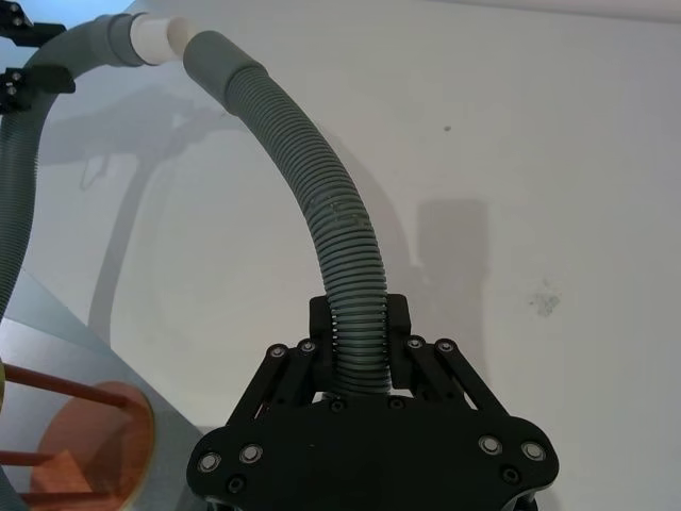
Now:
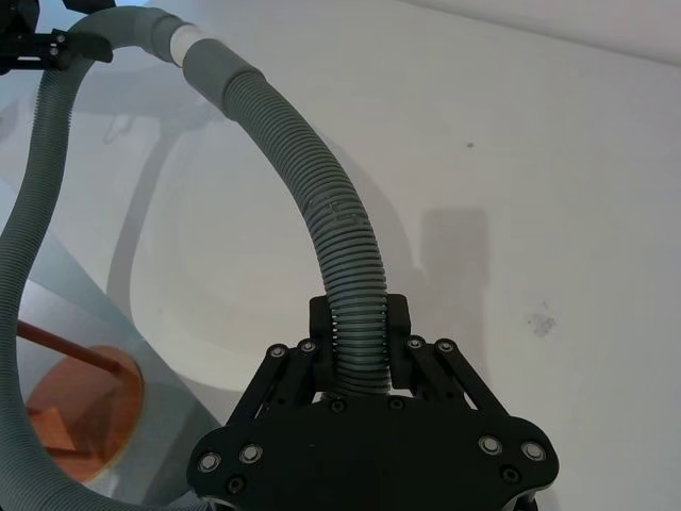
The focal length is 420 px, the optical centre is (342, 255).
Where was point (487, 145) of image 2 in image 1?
[466, 128]
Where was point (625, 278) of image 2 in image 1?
[625, 246]
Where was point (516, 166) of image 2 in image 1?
[498, 146]
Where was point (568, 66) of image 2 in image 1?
[538, 38]
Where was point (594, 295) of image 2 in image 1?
[596, 268]
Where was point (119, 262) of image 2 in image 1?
[103, 295]
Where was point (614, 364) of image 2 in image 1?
[626, 337]
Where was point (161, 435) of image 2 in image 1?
[177, 466]
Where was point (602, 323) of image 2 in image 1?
[608, 295]
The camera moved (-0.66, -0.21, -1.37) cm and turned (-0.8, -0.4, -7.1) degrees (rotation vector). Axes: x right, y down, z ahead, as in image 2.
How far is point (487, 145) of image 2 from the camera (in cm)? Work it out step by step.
In image 1: (466, 128)
Lens distortion: small
With the camera's turn undone = (466, 128) rotated by (0.8, 0.4, 7.1) degrees = (485, 138)
Parallax in y = 138 - 145 = -7 px, too small to triangulate
Depth ≈ 35.9 cm
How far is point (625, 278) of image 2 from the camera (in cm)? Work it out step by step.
In image 1: (625, 246)
Lens distortion: small
With the camera's turn undone = (625, 246) rotated by (0.8, 0.4, 7.1) degrees = (629, 275)
Parallax in x = 629 - 625 = 4 px, too small to triangulate
Depth ≈ 27.5 cm
